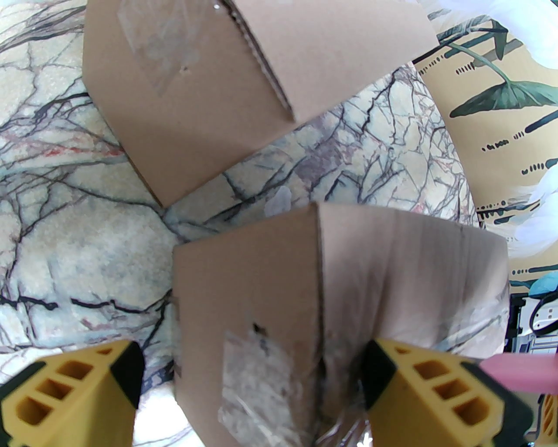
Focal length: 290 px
How much distance separates the camera from the spot at (358,279)?
A: 4.5 cm
B: 8.2 cm
B
Identify the one closer to the camera: the spot at (186,339) or the spot at (240,275).
A: the spot at (240,275)
B: the spot at (186,339)
A
Which is at a greater distance from the camera, the spot at (463,187) or the spot at (275,358)?
A: the spot at (463,187)
B: the spot at (275,358)
A
Check which of the spot at (226,416) and the spot at (53,61) is farther from the camera.
A: the spot at (53,61)
B: the spot at (226,416)
A
Measure the straight-line distance from the spot at (275,358) to the spot at (53,61).
A: 27.6 cm
B: 112.5 cm
C: 55.7 cm
A
